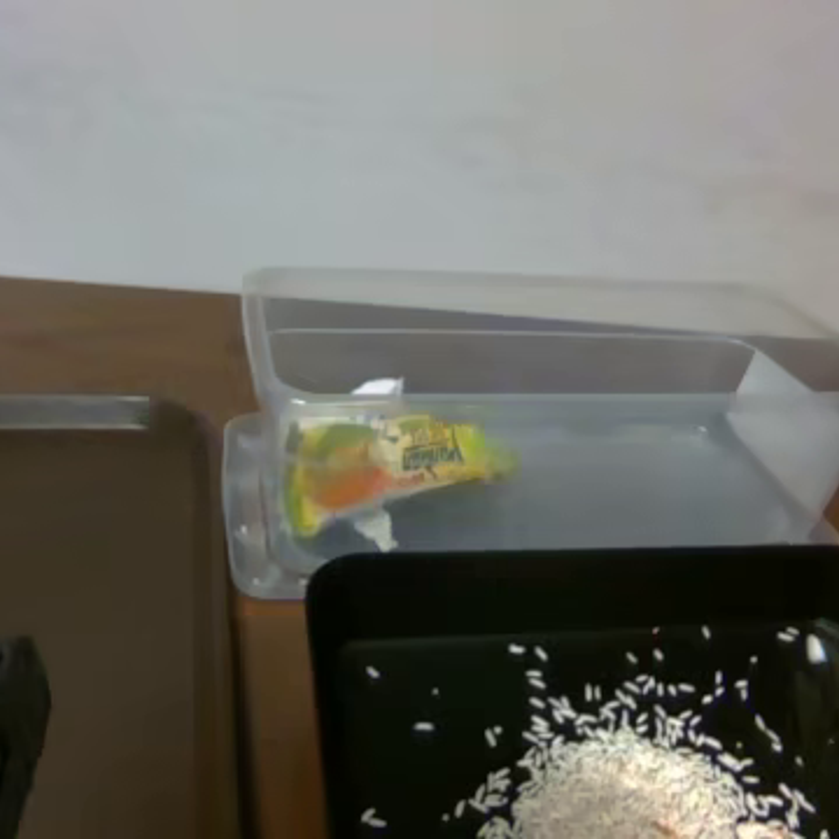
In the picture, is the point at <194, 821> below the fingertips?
yes
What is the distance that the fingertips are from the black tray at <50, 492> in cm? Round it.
32
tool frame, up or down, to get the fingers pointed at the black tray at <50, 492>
down
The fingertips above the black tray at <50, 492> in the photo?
no
